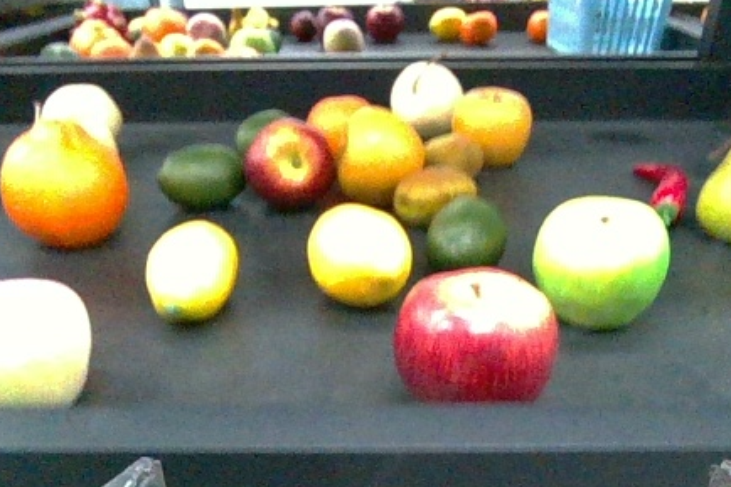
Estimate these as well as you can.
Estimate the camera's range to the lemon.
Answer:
43.9 centimeters
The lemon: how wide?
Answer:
6.1 centimeters
